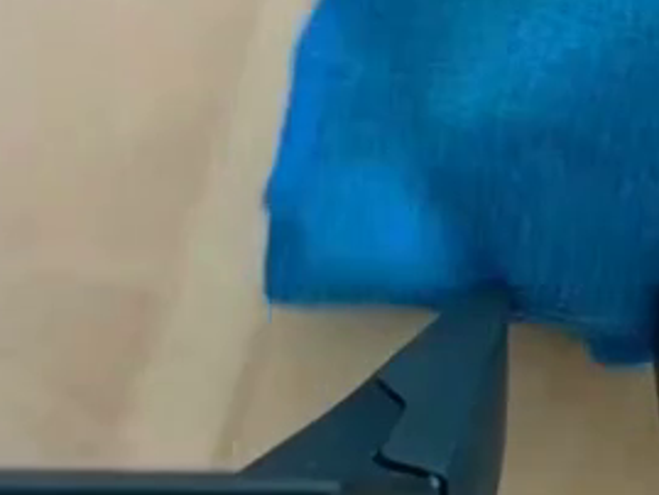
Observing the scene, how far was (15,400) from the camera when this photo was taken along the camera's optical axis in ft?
0.402

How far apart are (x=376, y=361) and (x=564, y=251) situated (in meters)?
0.031

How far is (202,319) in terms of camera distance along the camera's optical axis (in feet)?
0.391

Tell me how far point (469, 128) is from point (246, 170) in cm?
3.3

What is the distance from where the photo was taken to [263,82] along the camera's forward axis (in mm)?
119

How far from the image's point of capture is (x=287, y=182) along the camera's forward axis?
4.58 inches

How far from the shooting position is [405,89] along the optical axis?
0.113 meters

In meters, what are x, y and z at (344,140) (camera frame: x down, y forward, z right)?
(-0.015, 0.115, 0.002)

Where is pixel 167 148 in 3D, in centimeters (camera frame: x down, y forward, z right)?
(-1.4, 12.0, -2.2)

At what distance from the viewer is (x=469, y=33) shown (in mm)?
110

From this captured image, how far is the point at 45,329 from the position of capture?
0.401ft

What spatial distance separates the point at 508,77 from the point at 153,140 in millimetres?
51

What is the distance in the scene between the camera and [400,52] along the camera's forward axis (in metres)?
0.114

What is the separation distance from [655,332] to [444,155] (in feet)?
0.123

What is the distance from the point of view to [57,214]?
12.2 centimetres

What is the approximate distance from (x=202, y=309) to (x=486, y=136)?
47 mm

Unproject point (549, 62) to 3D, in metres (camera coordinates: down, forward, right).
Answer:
(-0.026, 0.105, 0.030)

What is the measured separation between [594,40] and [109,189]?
7.1 centimetres
